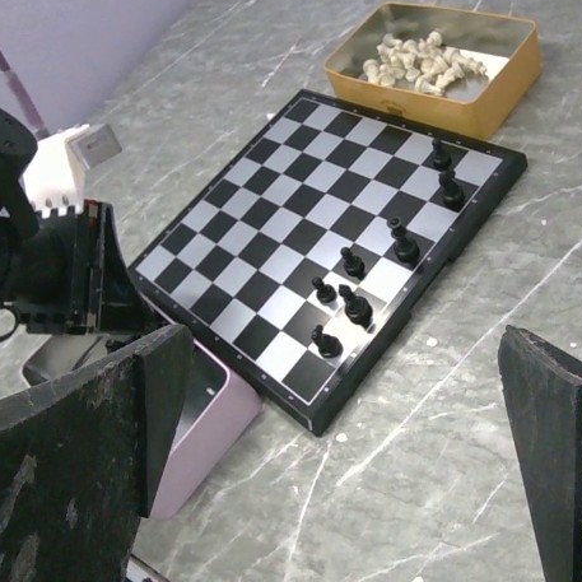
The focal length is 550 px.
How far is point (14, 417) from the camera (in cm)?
8.4
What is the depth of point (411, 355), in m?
0.408
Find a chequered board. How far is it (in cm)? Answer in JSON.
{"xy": [330, 173], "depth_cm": 52.3}
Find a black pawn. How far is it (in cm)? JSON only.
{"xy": [405, 247], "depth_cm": 43.4}
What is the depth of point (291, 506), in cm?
37.5
